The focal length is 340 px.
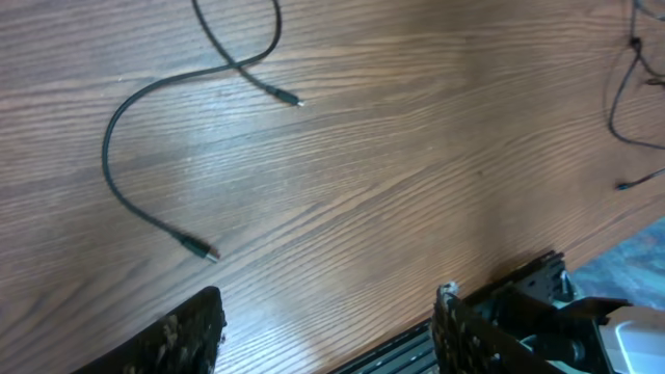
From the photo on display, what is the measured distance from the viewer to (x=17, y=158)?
26.8 cm

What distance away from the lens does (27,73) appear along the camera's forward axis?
0.872 ft

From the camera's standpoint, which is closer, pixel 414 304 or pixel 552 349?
pixel 552 349

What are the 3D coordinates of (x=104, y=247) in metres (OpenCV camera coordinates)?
(-0.204, 0.054, 0.299)

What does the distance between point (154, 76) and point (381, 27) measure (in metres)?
0.25

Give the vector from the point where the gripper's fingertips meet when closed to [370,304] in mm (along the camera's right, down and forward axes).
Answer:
(47, 113, 326)

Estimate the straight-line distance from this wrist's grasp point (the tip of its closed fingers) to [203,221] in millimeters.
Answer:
268

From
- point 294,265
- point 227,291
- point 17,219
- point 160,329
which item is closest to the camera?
point 160,329

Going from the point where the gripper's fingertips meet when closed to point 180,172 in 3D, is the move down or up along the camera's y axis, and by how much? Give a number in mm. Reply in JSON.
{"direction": "up", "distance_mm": 47}

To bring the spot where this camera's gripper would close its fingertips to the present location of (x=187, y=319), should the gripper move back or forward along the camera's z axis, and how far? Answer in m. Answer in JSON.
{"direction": "back", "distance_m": 0.022}

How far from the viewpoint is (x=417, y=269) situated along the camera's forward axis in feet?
1.46

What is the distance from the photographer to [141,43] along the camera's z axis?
11.64 inches

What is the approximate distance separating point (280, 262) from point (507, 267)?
0.36m

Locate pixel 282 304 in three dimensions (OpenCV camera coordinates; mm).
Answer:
(-57, 130, 373)

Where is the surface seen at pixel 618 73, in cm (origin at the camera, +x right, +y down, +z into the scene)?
(50.4, -20.2, 59.1)

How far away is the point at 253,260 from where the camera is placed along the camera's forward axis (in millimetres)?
355

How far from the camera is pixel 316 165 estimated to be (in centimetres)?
37.4

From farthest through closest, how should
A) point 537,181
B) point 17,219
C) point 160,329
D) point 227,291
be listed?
point 537,181, point 227,291, point 17,219, point 160,329

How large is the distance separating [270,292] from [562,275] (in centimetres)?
47.3

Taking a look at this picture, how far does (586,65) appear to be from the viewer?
1.817 ft

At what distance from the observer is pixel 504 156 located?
49.4 centimetres

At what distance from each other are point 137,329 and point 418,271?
32.5cm

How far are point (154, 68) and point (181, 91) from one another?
29mm

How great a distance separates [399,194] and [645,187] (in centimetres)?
59.0

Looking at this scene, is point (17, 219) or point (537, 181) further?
point (537, 181)

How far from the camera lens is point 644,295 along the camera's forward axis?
834 millimetres
